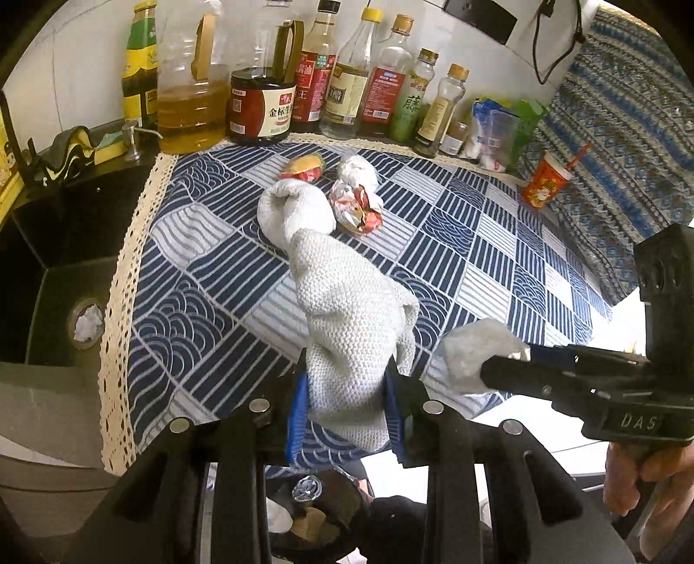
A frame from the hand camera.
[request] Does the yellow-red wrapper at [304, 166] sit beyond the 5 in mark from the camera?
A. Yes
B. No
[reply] A
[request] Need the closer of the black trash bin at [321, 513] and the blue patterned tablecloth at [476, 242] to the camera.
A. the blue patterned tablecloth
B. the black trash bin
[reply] A
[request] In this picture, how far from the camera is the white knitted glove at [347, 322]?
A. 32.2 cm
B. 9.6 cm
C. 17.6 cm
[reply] B
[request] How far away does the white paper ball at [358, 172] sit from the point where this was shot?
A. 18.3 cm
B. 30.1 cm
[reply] B
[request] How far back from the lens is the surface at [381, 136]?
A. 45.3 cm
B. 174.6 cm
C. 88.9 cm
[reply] A
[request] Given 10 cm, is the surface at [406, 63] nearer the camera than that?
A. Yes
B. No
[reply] B
